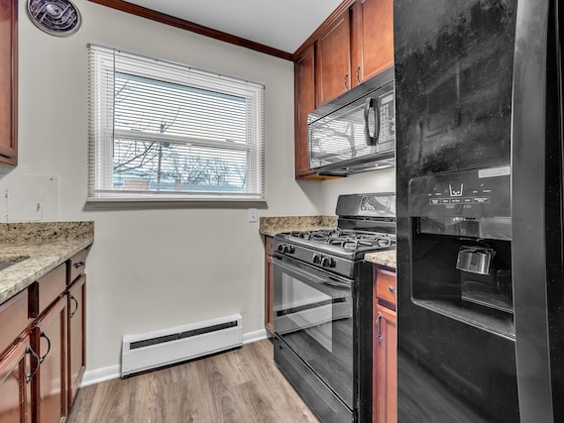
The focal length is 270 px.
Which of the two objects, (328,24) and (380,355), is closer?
(380,355)

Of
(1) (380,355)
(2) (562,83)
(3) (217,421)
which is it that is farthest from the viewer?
(3) (217,421)

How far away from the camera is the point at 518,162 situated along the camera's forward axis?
45 cm

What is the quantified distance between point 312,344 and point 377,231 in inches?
35.6

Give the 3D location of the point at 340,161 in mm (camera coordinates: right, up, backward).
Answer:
(385, 329, -1827)

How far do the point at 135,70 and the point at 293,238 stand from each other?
5.35 feet

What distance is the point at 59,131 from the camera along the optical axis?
1728 mm

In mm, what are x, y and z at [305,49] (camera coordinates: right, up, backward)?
(201, 1394, -2356)

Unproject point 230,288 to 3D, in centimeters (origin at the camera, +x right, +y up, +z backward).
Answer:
(-43, -64, -227)

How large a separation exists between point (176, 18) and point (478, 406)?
2.66 metres

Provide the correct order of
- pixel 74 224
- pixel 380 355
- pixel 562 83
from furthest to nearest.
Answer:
1. pixel 74 224
2. pixel 380 355
3. pixel 562 83

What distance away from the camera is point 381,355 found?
121 centimetres

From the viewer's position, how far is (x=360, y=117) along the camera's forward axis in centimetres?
161

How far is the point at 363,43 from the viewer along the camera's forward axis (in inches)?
69.5

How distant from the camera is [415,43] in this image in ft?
2.36

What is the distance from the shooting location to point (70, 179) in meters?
1.76

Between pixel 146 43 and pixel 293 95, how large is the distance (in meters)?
1.26

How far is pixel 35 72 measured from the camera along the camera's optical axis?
1.66 meters

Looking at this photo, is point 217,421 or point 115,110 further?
point 115,110

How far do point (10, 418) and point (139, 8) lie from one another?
236cm

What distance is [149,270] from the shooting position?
198cm

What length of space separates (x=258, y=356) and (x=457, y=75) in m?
2.15

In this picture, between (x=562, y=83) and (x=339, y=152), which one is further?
(x=339, y=152)
